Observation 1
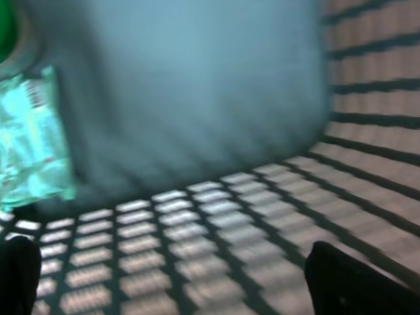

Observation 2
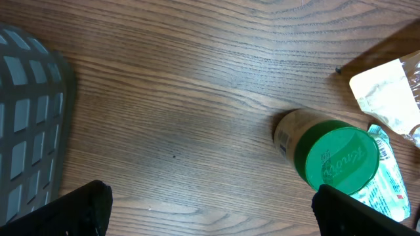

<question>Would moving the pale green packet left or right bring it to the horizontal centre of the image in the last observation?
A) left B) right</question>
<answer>A) left</answer>
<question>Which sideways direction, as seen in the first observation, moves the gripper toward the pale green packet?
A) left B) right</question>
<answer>A) left</answer>
